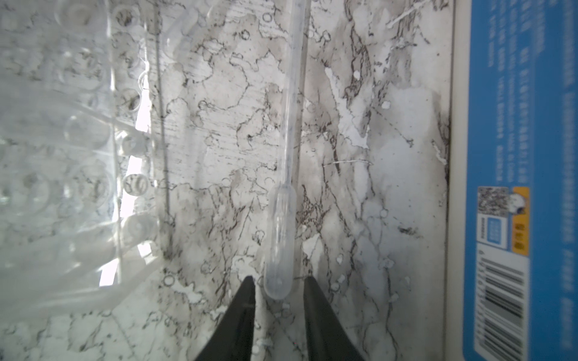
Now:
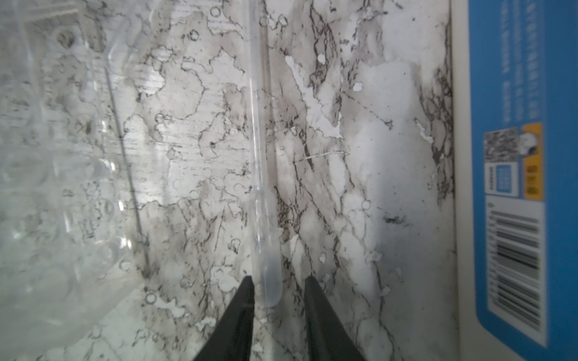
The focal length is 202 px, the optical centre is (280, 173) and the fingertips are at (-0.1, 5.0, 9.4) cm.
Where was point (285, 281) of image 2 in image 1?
[300, 278]
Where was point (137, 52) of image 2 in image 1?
[190, 41]
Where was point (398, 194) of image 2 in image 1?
[412, 207]
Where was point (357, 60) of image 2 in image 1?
[388, 81]
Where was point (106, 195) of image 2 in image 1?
[140, 172]
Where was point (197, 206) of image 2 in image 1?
[227, 194]
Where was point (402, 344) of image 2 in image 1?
[405, 352]
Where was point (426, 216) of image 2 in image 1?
[435, 230]
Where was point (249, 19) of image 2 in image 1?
[297, 29]
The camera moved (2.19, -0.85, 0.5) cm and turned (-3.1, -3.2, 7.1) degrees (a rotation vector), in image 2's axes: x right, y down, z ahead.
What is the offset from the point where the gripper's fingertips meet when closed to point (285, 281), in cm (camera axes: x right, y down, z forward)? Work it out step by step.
Same point in image 1: (300, 278)
Lens distortion: small
Corrected for the turn = (300, 278) rotated by (3.1, 3.2, -7.1) degrees = (323, 261)
Shift in x = 323 - 285 = 38 px
Pixels from centre = 323 - 280 = 43 px
Depth = (focal length · move right - pixels from centre · move ahead) / shift = (202 · 2.19 - 43 · 0.5) / 38 = (442.38 - 21.5) / 38 = 420.88 / 38 = 11.1 cm
Right of the camera ≈ 0.3 cm
Down from the camera ≈ 5.6 cm
From the fingertips = (right, down, depth) - fingertips = (0.3, 5.6, 11.1) - (-0.1, 5.0, 9.4) = (0.4, 0.6, 1.7) cm
Between the fingers? maybe
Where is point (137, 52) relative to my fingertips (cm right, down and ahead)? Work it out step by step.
Same point in image 1: (190, 41)
Lens distortion: small
Corrected for the turn = (190, 41) rotated by (3.1, 3.2, -7.1) degrees = (184, 40)
Shift in x = 184 - 137 = 47 px
Pixels from centre = 184 - 280 = -96 px
Depth = (focal length · move right - pixels from centre · move ahead) / shift = (202 · 2.19 - (-96) · 0.5) / 47 = (442.38 - (-48)) / 47 = 490.38 / 47 = 10.4 cm
Right of the camera ≈ -7.4 cm
Down from the camera ≈ -5.8 cm
From the fingertips = (right, down, depth) - fingertips = (-7.4, -5.8, 10.4) - (-0.1, 5.0, 9.4) = (-7.3, -10.8, 1.0) cm
Between the fingers? no
